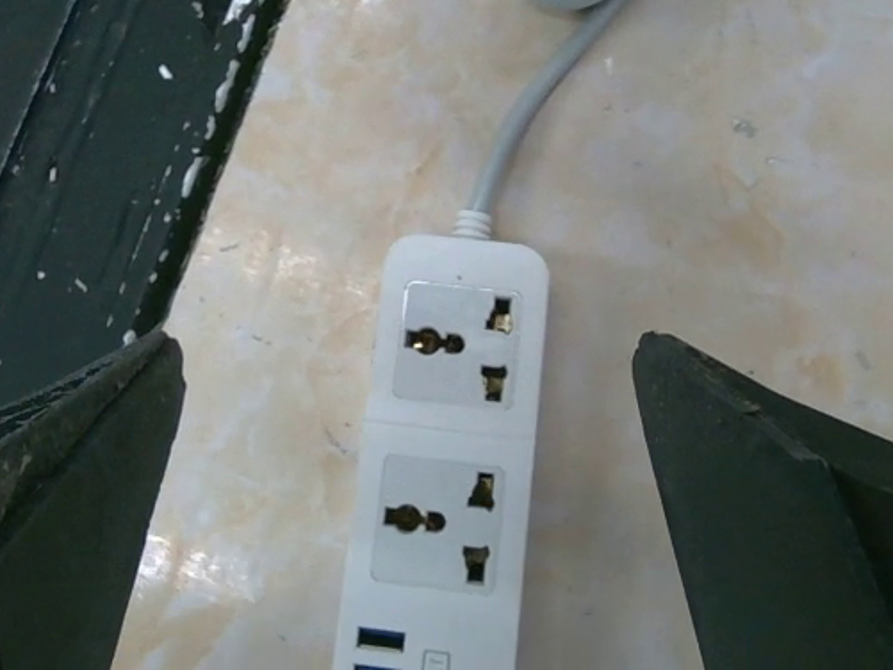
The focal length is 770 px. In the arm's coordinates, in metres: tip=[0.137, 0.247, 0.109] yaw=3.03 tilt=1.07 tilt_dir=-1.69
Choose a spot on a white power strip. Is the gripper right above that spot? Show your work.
White power strip: at (458, 439)
Where the gripper would land: (415, 371)
Error right in the image ≈ 0.012 m
Error up in the image ≈ -0.019 m
Image right, in the arm's axes = (cos(yaw), sin(yaw)) = (cos(3.03), sin(3.03)) = (-0.994, 0.111)
Image up, in the arm's axes = (-sin(yaw), cos(yaw)) = (-0.111, -0.994)
Move = error right × image right + error up × image up = 0.012 × (-0.994, 0.111) + (-0.019) × (-0.111, -0.994) = (-0.010, 0.020) m
New position = tip + move = (0.137, 0.247) + (-0.010, 0.020) = (0.127, 0.267) m
Distance to move = √((-0.010)² + 0.020²) = 0.022 m
Lined up (within 0.02 m)? 0.022 ≥ 0.02, so no
